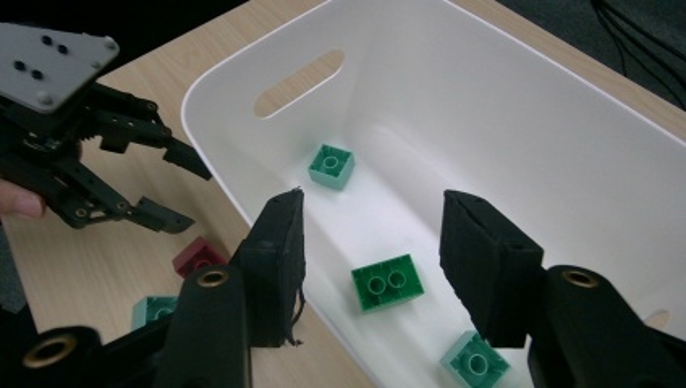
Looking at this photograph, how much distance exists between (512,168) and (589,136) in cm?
6.8

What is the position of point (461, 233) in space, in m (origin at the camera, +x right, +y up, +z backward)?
(0.030, -0.010, -0.088)

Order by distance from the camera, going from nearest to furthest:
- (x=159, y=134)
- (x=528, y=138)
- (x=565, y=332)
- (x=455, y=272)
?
(x=565, y=332) < (x=455, y=272) < (x=528, y=138) < (x=159, y=134)

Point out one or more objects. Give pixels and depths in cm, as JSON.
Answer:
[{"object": "bin", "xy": [486, 97], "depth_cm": 24.8}, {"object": "green brick", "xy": [389, 282], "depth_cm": 26.3}]

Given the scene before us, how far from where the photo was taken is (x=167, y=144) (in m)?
0.27

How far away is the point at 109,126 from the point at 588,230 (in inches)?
13.31

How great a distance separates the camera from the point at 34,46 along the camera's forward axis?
0.18 metres

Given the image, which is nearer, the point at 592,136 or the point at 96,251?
the point at 592,136

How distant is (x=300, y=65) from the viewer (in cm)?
25.1

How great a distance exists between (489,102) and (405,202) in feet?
0.37

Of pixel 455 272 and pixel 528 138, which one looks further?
pixel 528 138

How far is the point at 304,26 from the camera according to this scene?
23.0cm

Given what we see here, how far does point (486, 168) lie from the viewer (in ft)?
0.96

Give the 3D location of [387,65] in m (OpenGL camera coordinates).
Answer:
(0.038, 0.107, -0.294)

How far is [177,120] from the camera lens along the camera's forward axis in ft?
1.25

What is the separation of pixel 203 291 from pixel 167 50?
463 mm

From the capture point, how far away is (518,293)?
73 mm

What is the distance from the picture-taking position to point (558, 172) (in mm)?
235
